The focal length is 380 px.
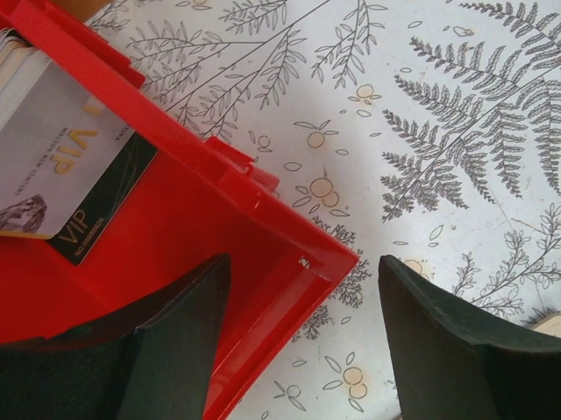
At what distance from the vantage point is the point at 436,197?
0.179m

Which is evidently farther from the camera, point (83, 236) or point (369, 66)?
point (83, 236)

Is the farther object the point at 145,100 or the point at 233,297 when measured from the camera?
the point at 233,297

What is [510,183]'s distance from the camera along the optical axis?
6.78 inches

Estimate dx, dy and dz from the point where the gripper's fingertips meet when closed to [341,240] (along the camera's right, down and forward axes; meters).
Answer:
(0.021, -0.005, 0.039)

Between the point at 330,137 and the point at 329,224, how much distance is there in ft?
0.143

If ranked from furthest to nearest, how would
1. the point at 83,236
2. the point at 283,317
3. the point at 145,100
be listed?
the point at 83,236 > the point at 283,317 > the point at 145,100

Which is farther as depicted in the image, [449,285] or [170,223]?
[170,223]

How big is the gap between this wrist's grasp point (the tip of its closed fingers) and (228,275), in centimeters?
3.1

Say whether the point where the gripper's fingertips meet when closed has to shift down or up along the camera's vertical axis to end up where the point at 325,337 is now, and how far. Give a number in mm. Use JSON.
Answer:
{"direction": "down", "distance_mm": 44}

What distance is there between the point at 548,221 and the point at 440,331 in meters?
0.131

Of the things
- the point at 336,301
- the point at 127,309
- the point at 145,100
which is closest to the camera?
the point at 127,309

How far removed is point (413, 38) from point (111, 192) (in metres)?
0.174

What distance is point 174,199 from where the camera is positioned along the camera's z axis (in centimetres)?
20.1

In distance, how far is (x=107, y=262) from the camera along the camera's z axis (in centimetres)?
20.8

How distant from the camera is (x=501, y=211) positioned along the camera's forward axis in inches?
6.81

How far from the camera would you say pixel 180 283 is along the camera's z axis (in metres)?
0.110

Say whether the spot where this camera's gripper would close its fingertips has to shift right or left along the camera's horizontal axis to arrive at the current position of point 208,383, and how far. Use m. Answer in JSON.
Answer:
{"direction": "left", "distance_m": 0.033}

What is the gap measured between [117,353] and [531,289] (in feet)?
0.597

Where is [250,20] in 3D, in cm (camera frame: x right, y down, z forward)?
(-1.5, -9.8, 19.6)

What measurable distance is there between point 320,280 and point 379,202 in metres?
0.053

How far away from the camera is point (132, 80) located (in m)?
0.197

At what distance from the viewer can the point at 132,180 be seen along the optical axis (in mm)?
205

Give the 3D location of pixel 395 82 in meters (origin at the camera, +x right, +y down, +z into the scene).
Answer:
(0.057, -0.063, 0.182)

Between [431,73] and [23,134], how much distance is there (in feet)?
0.603

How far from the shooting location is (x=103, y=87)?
12.4 cm

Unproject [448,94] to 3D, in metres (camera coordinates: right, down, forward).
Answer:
(0.082, -0.056, 0.178)
